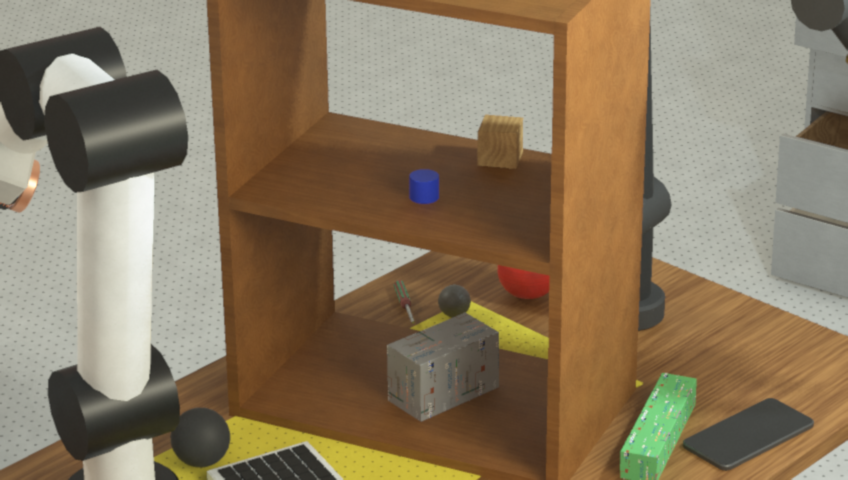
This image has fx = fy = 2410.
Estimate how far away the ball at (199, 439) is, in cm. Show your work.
Physical size ≈ 6.8 cm
Opposite edges: (187, 464), (214, 411)
Size in the image = √((214 - 187)² + (464 - 411)²) = 59 px
Depth = focal length × physical size / size in the image = 2410 × 6.8 / 59 = 277.8 cm
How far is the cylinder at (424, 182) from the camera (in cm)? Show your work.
Physical size ≈ 4.0 cm
Opposite edges: (424, 169), (424, 203)
Size in the image = 203 - 169 = 34 px
Depth = focal length × physical size / size in the image = 2410 × 4.0 / 34 = 283.5 cm
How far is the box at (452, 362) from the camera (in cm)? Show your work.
Physical size ≈ 14.4 cm
Opposite edges: (388, 389), (498, 344)
Size in the image = √((498 - 388)² + (389 - 344)²) = 119 px
Depth = focal length × physical size / size in the image = 2410 × 14.4 / 119 = 291.6 cm
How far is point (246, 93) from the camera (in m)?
2.764
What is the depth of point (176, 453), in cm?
279.3
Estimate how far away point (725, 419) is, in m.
2.885
